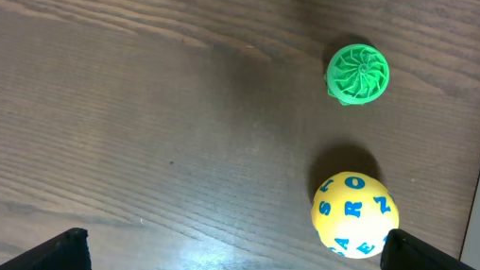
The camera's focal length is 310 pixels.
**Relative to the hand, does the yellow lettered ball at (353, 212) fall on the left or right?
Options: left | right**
right

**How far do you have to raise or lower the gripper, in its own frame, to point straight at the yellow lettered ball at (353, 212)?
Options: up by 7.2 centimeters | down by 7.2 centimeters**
down by 7.2 centimeters

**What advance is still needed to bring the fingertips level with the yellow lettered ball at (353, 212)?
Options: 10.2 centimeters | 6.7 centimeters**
10.2 centimeters

